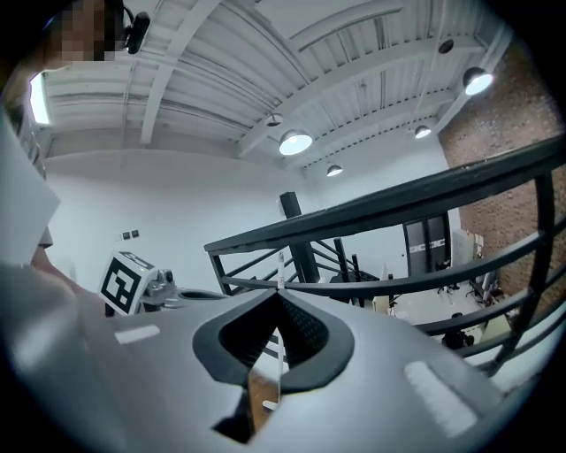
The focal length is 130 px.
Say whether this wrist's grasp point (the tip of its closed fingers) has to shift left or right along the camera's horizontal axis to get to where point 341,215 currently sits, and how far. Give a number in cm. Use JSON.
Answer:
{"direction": "right", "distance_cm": 14.4}

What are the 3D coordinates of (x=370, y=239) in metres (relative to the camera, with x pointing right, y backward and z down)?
(3.490, -4.613, 0.651)

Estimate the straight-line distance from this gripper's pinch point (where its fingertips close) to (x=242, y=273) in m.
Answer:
2.488

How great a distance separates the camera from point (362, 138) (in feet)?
12.695

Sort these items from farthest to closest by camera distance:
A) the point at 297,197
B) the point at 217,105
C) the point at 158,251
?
the point at 297,197, the point at 217,105, the point at 158,251

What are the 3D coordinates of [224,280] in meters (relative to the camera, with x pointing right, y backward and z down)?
(-0.338, -0.730, 0.345)

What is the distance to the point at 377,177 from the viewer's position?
4.102 meters

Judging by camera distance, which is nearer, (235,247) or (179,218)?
(235,247)

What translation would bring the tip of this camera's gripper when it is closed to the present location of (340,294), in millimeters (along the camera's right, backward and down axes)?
(173, -223, 147)

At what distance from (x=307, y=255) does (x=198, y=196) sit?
74.83 inches

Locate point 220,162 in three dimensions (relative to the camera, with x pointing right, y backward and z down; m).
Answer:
(-1.193, -2.397, -1.202)

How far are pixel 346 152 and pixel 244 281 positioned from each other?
562.5 centimetres

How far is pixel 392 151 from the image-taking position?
3585mm

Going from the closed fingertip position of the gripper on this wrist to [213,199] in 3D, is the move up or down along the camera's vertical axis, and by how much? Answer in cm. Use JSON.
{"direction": "up", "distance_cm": 45.9}

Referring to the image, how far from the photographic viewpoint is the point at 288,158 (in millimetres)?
4111

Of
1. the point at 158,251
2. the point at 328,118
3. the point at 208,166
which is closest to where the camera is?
the point at 158,251

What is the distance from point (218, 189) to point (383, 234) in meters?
5.520

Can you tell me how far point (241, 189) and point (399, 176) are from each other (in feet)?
17.045

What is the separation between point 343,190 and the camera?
488.5 cm

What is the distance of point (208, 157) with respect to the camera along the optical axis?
2.191 meters

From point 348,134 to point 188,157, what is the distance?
3764mm

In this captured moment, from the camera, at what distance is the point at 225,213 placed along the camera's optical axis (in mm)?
2325

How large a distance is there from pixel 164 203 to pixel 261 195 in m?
2.024

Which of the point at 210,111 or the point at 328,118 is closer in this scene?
the point at 210,111

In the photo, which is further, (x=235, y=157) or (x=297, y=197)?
(x=297, y=197)

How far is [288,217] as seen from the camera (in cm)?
162.4

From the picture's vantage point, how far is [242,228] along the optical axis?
254.9 centimetres
